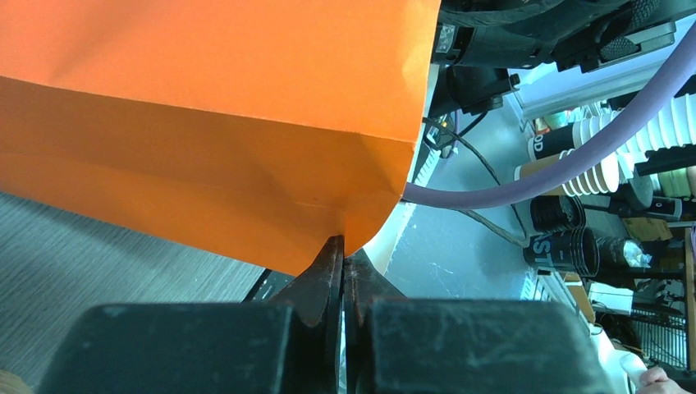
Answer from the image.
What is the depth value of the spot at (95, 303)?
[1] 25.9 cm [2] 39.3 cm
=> [1] 25.9 cm
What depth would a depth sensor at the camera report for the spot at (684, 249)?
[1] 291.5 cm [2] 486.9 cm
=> [1] 291.5 cm
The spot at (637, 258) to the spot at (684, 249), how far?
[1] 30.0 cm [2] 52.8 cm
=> [2] 52.8 cm
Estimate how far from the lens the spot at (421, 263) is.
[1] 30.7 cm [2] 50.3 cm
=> [2] 50.3 cm
